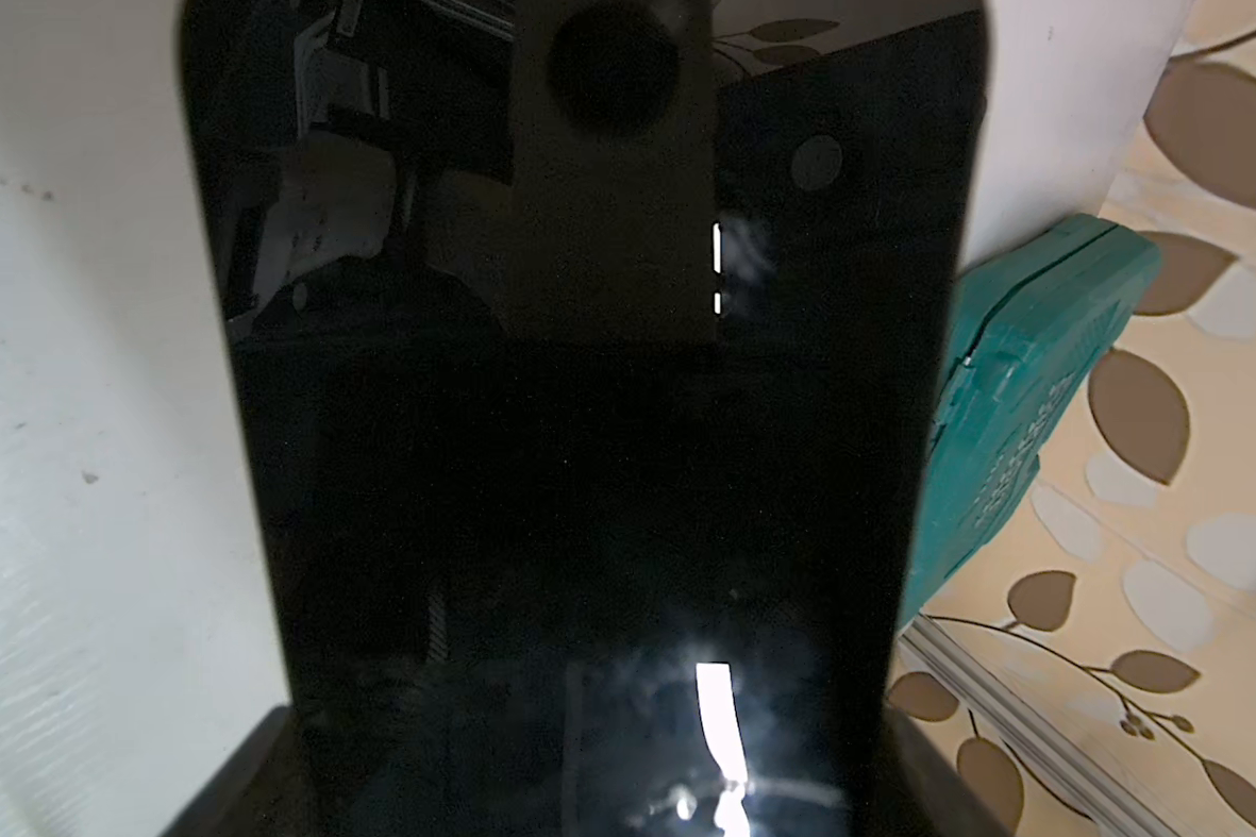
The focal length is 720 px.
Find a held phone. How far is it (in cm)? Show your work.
Location: (563, 425)
Opposite edges: (245, 446), (928, 446)
Size in pixels = 928 - 245 = 683 px
Actual size ~ 7.2 cm
Distance = focal length * actual size / size in pixels = 720 * 7.2 / 683 = 7.6 cm
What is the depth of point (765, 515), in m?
0.08
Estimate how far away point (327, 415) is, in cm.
7.4
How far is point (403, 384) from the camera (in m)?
0.07
